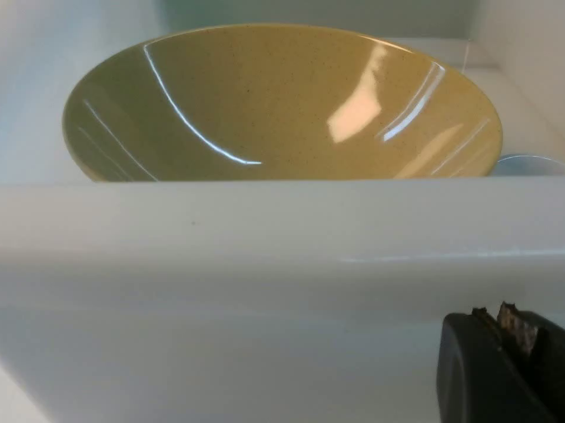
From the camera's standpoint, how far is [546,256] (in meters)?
0.110

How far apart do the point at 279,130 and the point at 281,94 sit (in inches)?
1.04

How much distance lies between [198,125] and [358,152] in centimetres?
10.8

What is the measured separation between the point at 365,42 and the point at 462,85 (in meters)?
0.079

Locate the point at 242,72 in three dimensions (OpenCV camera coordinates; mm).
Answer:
(-28, -97, 372)

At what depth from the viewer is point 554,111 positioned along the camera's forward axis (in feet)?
1.512

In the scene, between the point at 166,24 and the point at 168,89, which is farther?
the point at 166,24

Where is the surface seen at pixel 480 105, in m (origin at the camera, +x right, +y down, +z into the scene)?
(0.115, -0.062, 0.308)

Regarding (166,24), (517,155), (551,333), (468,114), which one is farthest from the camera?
(166,24)

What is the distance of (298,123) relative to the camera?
1.235ft

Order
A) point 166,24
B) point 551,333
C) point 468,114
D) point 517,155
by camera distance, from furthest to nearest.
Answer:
point 166,24, point 517,155, point 468,114, point 551,333

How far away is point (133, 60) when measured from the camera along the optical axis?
0.314 metres

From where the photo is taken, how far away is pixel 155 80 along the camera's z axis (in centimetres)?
32.8

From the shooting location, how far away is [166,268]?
0.112m

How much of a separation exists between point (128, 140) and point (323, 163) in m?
0.132

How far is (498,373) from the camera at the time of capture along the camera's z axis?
8.3 centimetres

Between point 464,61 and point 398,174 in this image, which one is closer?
point 398,174

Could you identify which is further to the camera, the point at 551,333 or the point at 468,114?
the point at 468,114

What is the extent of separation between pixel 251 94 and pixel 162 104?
0.228 feet

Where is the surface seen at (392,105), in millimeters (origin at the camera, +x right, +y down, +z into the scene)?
(74, -71, 356)

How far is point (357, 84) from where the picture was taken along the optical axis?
1.211 feet

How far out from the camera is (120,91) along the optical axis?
30.1 centimetres
